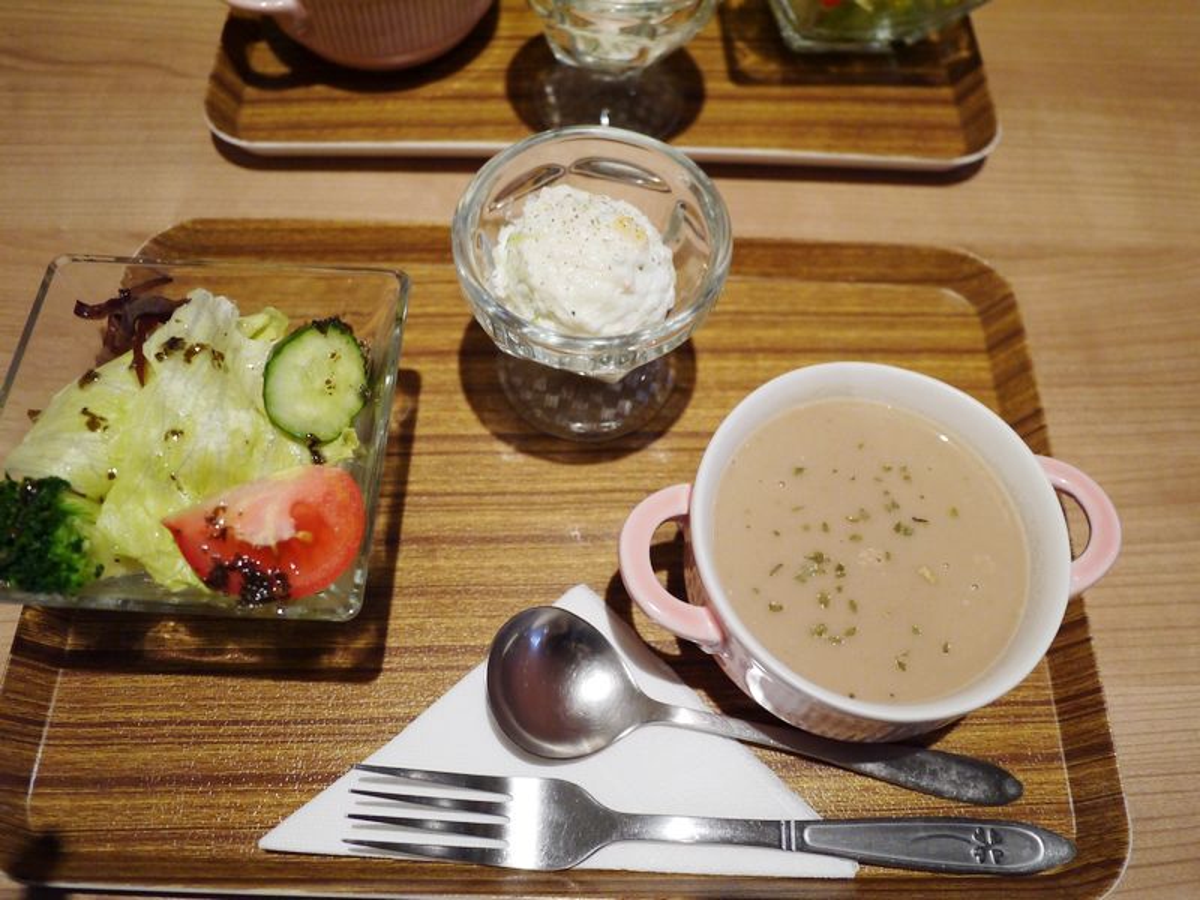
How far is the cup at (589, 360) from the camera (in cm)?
31.5
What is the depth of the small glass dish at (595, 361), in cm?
31.5
